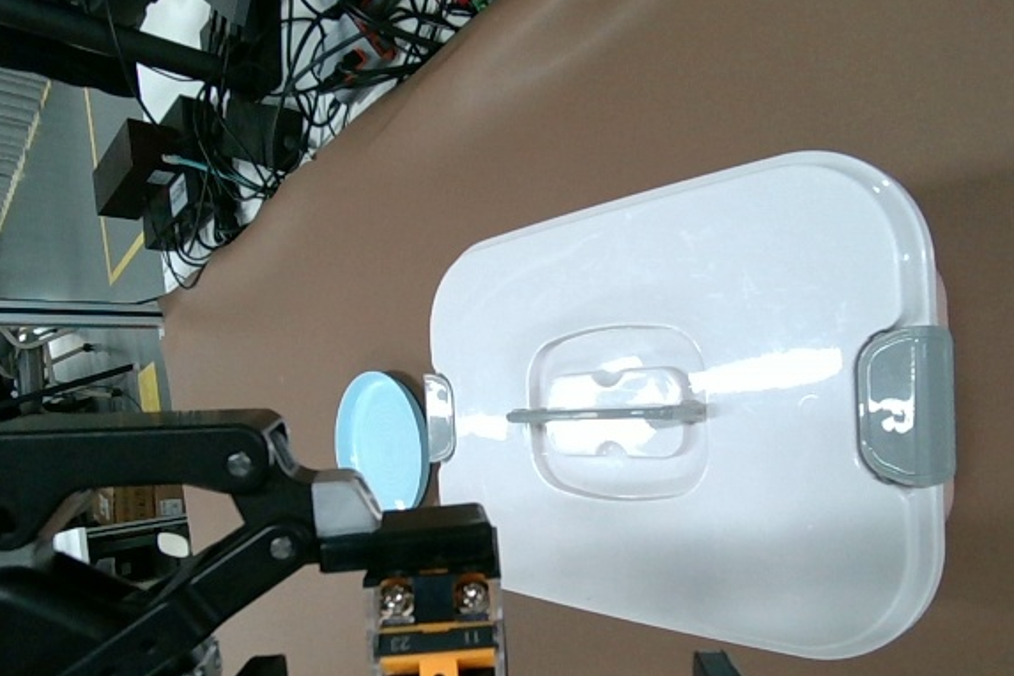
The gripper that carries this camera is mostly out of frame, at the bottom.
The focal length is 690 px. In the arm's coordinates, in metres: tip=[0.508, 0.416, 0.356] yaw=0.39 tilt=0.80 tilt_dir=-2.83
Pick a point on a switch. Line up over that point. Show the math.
Switch: pixel (436, 669)
Going straight down, the gripper lands at: (491, 666)
Offset right in the picture ≈ 0.013 m (measured parallel to the ground, though from here the point appears left of the landing spot)
Offset up in the picture ≈ 0.012 m
Picture right, in the arm's axes = (cos(yaw), sin(yaw)) = (cos(0.39), sin(0.39)) = (0.925, 0.380)
Picture up, in the arm's axes = (-sin(yaw), cos(yaw)) = (-0.380, 0.925)
Move = offset right × picture right + offset up × picture up = 0.013 × (0.925, 0.380) + 0.012 × (-0.380, 0.925) = (0.007, 0.016) m
New position = tip + move = (0.508, 0.416) + (0.007, 0.016) = (0.515, 0.432) m
Length of the move = √(0.007² + 0.016²) = 0.017 m
Already lined up (within 0.02 m)? 0.017 < 0.02, so yes
